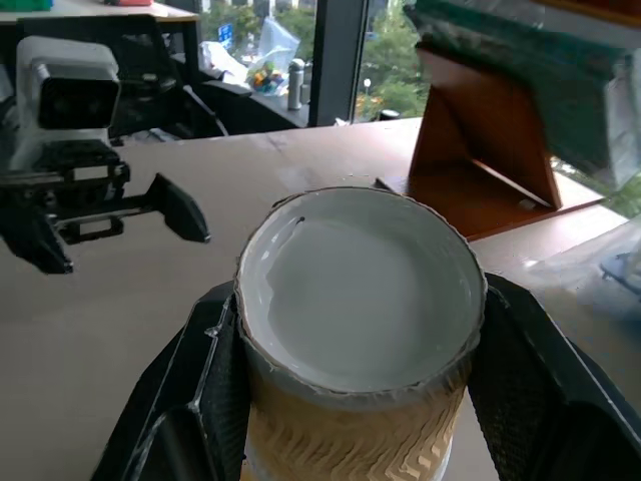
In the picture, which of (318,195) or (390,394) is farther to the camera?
(318,195)

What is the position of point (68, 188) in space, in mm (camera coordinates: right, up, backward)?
(-148, 32, -233)

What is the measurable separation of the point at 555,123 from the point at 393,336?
0.40 meters

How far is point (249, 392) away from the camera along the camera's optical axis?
84 millimetres

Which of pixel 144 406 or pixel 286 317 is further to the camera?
pixel 286 317

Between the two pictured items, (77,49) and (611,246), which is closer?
(77,49)

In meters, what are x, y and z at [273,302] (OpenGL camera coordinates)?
(-0.009, -0.013, -0.083)

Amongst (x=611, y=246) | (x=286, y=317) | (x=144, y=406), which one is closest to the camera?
(x=144, y=406)

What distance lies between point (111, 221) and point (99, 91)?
0.08 m

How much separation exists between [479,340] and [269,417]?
0.147 ft

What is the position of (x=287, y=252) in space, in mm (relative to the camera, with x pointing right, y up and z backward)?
(-6, -2, -91)

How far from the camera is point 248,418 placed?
89 mm

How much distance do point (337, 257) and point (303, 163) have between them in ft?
1.74

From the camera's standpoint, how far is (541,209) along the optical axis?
513 millimetres

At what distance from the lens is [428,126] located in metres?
0.55

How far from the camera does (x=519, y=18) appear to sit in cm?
34.0

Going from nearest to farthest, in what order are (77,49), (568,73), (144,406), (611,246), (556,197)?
(144,406), (77,49), (568,73), (611,246), (556,197)

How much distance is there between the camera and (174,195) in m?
0.27

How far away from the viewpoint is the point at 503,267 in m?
0.43

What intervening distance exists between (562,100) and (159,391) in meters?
0.40

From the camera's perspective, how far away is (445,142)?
1.896 ft

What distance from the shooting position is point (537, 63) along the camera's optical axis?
1.083 ft
